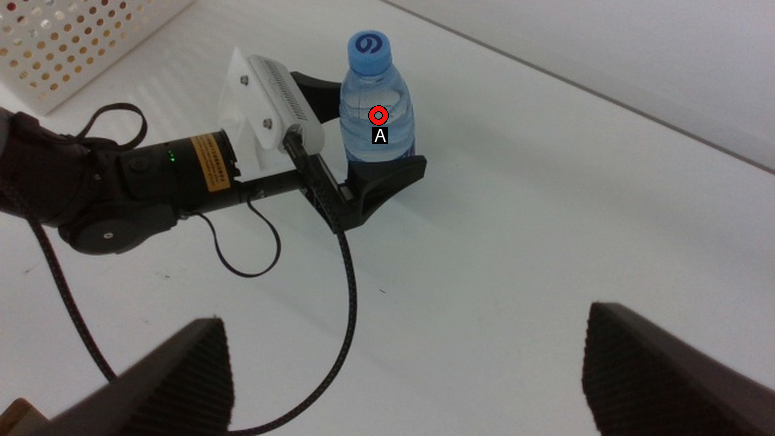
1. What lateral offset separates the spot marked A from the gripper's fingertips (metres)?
The lateral offset of the spot marked A from the gripper fingertips is 0.013 m left.
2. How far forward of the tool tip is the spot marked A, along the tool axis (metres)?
The axial distance from the jaws to the spot marked A is 0.349 m.
